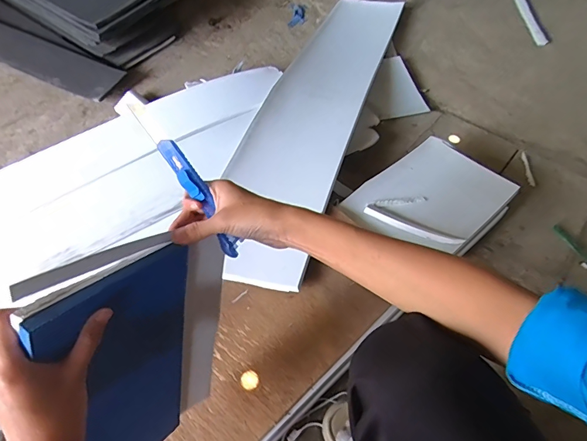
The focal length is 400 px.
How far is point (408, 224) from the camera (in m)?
0.743
